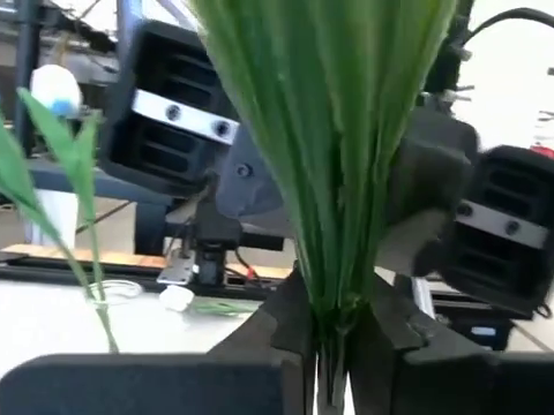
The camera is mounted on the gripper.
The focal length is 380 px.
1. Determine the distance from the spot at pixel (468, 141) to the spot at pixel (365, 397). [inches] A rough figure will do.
4 in or so.
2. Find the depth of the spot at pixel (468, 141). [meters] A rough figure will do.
Its depth is about 0.13 m.
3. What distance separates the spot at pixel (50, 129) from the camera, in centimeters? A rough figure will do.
Approximately 31 cm.
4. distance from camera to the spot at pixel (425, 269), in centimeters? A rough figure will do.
That's 13 cm.
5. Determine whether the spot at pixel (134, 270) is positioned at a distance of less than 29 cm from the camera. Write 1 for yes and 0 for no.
0
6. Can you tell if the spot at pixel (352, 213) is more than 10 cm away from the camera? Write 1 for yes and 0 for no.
0
